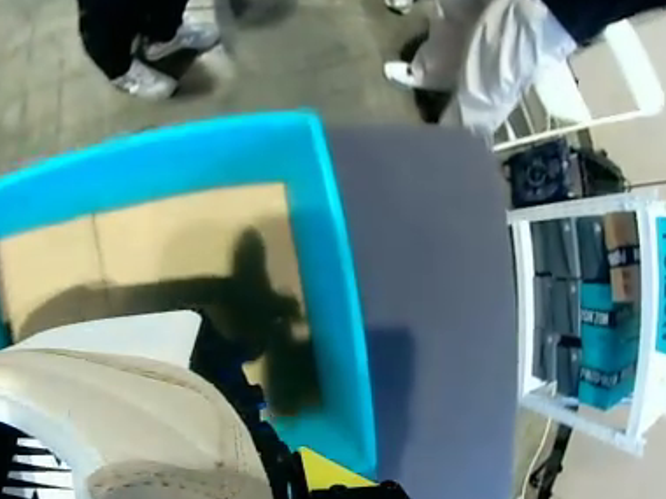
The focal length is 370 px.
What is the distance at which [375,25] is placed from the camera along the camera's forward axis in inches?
54.51

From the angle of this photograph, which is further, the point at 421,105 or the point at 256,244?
the point at 421,105

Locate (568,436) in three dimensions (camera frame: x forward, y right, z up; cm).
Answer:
(153.1, 135.5, -91.6)

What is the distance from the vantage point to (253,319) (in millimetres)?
383

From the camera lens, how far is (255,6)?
4.023 ft

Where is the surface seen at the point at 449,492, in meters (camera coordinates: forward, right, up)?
(0.459, 0.199, -0.358)

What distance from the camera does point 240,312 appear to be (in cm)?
37.9

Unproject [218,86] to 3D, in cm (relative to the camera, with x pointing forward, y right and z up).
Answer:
(115.5, -36.7, 58.2)

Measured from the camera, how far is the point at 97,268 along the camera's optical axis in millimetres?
334

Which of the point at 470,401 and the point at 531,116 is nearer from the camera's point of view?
the point at 470,401

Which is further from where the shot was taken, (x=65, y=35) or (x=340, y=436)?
(x=65, y=35)

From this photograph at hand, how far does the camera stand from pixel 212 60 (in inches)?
45.50

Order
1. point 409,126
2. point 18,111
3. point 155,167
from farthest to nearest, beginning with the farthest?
point 18,111 → point 409,126 → point 155,167

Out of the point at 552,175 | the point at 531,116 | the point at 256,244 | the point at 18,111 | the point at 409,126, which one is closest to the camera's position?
the point at 256,244

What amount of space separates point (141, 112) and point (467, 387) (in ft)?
3.981

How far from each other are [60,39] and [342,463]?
64.14 inches

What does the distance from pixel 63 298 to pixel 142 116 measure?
969 millimetres

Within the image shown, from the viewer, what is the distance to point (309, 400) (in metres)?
0.395

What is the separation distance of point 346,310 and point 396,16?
1627mm

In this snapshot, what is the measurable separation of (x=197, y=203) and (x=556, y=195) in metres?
1.374

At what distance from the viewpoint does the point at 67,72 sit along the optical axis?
3.247ft

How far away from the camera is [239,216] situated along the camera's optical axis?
1.266 feet

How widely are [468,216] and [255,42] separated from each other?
1121 millimetres
